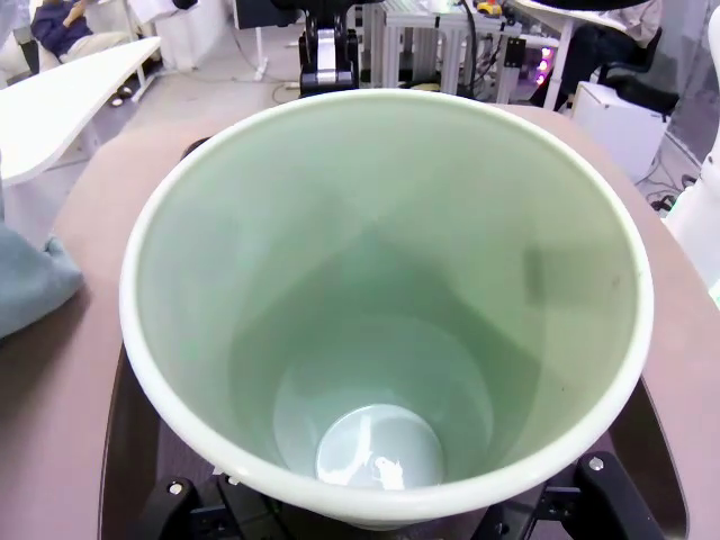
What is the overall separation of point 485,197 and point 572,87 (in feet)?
8.179

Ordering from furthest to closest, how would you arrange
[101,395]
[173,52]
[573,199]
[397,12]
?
[173,52] → [397,12] → [101,395] → [573,199]

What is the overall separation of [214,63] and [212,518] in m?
4.026

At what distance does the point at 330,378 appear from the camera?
18.4cm

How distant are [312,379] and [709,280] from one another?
0.553 meters

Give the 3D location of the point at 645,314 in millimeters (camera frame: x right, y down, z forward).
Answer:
(60, 5, 74)

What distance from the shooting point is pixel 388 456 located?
0.180 meters

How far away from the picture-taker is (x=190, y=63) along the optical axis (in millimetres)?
3209

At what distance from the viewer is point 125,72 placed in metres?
0.665

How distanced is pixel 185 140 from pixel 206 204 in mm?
349

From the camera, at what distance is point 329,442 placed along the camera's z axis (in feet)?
0.603

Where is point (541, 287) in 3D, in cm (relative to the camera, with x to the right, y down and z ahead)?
(5.5, -0.2, 12.0)

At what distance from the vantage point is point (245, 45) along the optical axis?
11.485ft

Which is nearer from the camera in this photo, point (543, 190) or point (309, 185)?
point (543, 190)

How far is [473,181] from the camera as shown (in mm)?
130

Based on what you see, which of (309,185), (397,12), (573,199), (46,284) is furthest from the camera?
(397,12)

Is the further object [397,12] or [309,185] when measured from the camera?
[397,12]

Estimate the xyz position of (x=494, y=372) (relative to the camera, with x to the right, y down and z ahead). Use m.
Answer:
(0.049, 0.031, 0.149)

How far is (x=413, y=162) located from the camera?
133mm

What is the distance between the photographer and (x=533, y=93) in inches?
98.24

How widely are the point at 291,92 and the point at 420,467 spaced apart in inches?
113.93

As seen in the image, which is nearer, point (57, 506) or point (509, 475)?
point (509, 475)

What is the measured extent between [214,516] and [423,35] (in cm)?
235.9
